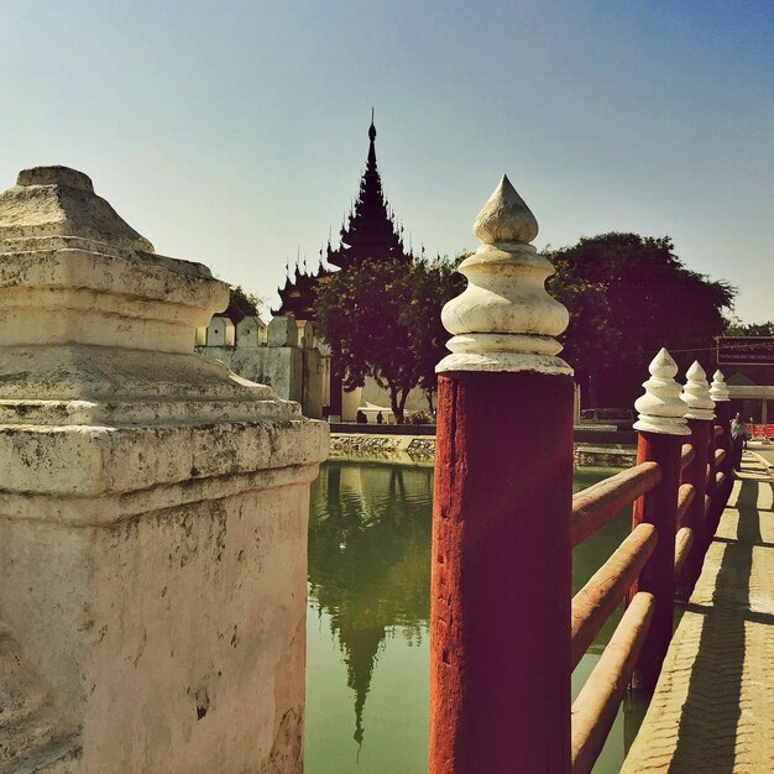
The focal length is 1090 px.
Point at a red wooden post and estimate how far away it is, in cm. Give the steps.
Location: (659, 505)
Edge pixels: (652, 690), (664, 349)
Size in pixels = √((664 - 652)² + (690 - 349)²) = 341 px
Actual size ≈ 155.3 cm
Distance from the camera = focal length · actual size / size in pixels = 1090 · 155.3 / 341 = 496.4 cm
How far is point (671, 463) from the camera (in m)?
4.959
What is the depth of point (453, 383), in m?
3.253
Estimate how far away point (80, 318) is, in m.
3.136
